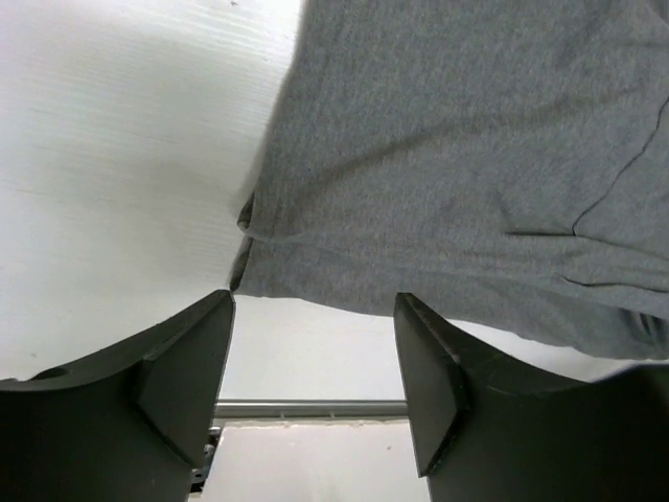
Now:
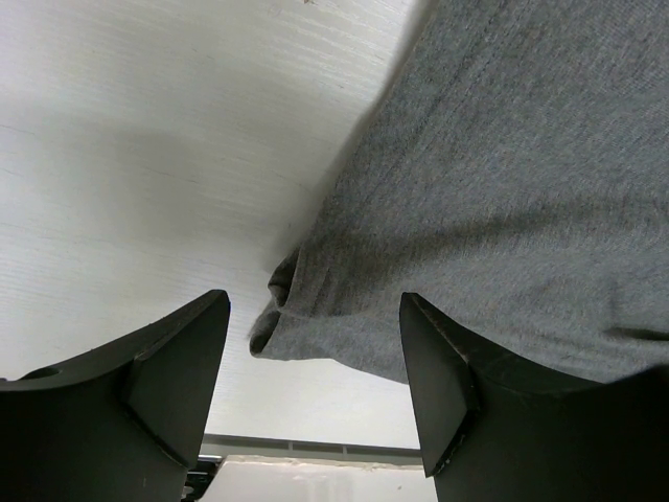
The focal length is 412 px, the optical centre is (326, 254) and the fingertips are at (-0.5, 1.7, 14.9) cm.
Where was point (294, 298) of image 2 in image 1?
[255, 220]
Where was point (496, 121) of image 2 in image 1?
[366, 64]
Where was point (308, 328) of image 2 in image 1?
[275, 265]
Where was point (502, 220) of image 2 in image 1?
[396, 143]
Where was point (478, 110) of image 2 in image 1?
[353, 59]
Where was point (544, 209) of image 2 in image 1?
[422, 131]
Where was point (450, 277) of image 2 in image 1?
[372, 199]
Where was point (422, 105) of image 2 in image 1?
[319, 62]
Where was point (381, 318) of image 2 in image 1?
[329, 246]
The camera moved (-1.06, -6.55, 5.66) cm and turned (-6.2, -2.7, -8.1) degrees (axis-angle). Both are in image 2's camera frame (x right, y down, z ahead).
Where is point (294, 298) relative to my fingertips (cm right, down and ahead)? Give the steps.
Match in image 1: (255, 220)
Lens distortion: small
With the camera's turn undone = (255, 220) rotated by (6.2, 2.7, 8.1) degrees = (283, 167)
Disparity in y = 167 - 298 = -131 px
Pixels from centre = 167 - 254 = -87 px
Depth = (focal length * move down - pixels from centre * move ahead) / disparity = (412 * (-6.55) - (-87) * 5.66) / (-131) = (-2698.6 - (-492.42)) / (-131) = -2206.18 / (-131) = 16.8 cm
Right of the camera = (x - centre x) * depth / focal length = (294 - 326) * 16.8 / 412 = -1.3 cm
Down from the camera = (y - centre y) * depth / focal length = (298 - 254) * 16.8 / 412 = 1.8 cm
Offset = (right, down, depth) - fingertips = (-1.3, 1.8, 16.8) - (-0.5, 1.7, 14.9) = (-0.8, 0.1, 1.9) cm
Between the fingers? maybe
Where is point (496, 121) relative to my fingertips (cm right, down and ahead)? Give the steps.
Match in image 1: (366, 64)
Lens distortion: small
With the camera's turn undone = (366, 64) rotated by (6.2, 2.7, 8.1) degrees = (420, 15)
Disparity in y = 15 - 121 = -106 px
Pixels from centre = 15 - 254 = -239 px
Depth = (focal length * move down - pixels from centre * move ahead) / disparity = (412 * (-6.55) - (-239) * 5.66) / (-106) = (-2698.6 - (-1352.74)) / (-106) = -1345.86 / (-106) = 12.7 cm
Right of the camera = (x - centre x) * depth / focal length = (496 - 326) * 12.7 / 412 = 5.2 cm
Down from the camera = (y - centre y) * depth / focal length = (121 - 254) * 12.7 / 412 = -4.1 cm
Offset = (right, down, depth) - fingertips = (5.2, -4.1, 12.7) - (-0.5, 1.7, 14.9) = (5.7, -5.8, -2.2) cm
Between the fingers? no
